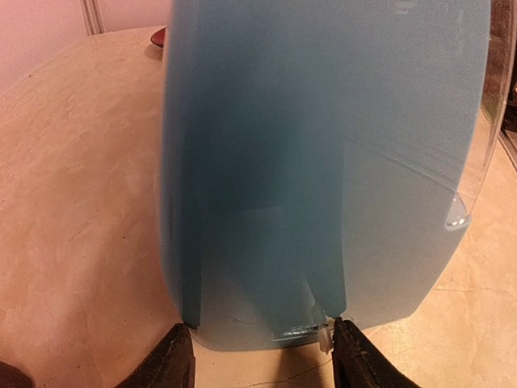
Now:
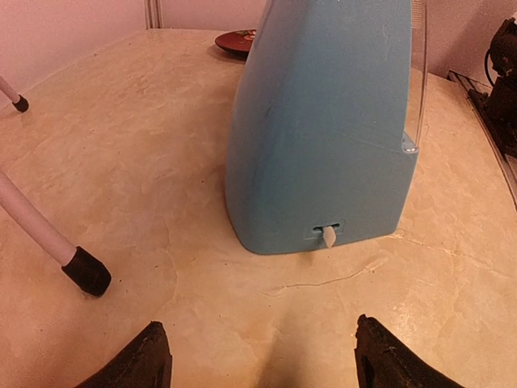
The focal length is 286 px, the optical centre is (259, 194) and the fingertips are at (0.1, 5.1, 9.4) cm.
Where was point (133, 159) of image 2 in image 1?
[49, 212]
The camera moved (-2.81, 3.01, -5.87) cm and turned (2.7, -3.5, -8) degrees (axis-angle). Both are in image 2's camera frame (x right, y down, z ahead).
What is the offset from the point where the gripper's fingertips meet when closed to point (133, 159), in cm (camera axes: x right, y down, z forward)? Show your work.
Same point in image 1: (49, 212)
Lens distortion: too large to triangulate
Depth ≈ 22.5 cm
Right of the camera ≈ -10.6 cm
Down from the camera ≈ -2.9 cm
Offset = (right, down, depth) − fingertips = (-10.6, -2.9, 22.5) − (0.1, 5.1, 9.4) = (-10.7, -8.0, 13.1) cm
Would closing now pinch that exact spot? no
